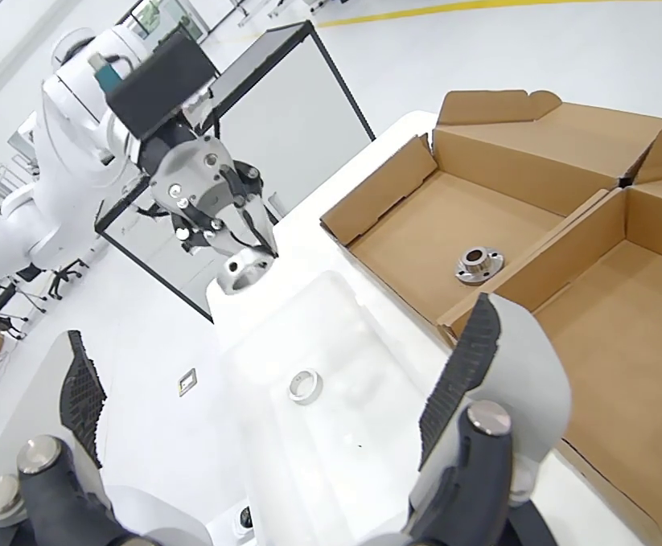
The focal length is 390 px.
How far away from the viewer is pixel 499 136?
0.58 m

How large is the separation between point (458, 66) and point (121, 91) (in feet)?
8.48

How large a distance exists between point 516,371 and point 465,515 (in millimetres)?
32

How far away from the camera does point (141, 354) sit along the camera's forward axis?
7.536ft

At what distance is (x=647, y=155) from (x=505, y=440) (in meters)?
0.43

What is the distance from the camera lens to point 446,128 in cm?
63.9

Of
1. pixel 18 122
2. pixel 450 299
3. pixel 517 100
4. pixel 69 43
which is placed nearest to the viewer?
pixel 69 43

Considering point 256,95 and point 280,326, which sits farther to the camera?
point 256,95

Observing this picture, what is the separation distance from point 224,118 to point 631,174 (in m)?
0.83

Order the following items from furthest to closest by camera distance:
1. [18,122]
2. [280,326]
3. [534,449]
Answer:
[18,122]
[280,326]
[534,449]

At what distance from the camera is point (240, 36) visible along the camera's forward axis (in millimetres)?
4955

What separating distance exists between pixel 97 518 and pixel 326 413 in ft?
1.42

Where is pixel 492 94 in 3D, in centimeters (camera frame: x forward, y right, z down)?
(68.1, 25.7, -29.0)

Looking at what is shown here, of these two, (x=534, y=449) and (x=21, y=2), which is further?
(x=21, y=2)

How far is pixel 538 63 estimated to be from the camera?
6.591ft

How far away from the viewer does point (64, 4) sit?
445.4 centimetres

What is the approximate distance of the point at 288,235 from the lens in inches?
31.77

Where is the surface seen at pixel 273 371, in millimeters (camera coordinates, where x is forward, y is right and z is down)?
(568, -95, 152)

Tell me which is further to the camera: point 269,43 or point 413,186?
point 269,43

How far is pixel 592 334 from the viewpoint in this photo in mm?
379

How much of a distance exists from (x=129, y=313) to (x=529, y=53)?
3.02 meters

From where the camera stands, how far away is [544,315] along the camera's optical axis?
415 millimetres

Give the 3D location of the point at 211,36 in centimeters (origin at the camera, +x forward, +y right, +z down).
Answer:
(511.6, -161.7, -308.4)
